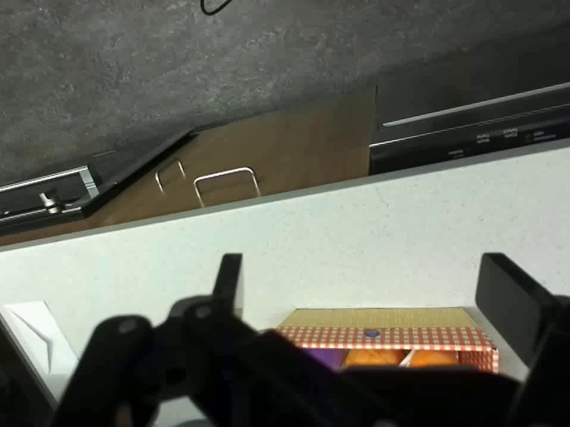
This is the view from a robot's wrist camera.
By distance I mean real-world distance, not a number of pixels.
**Question:** The spot at [480, 280] and the spot at [118, 99]: distance?
**Answer:** 176.3 cm

**Question:** The spot at [307, 114] and the spot at [79, 133]: distance?
**Answer:** 110.4 cm

**Question:** The spot at [545, 319] and the spot at [508, 260]: distance?
**Answer:** 2.9 cm

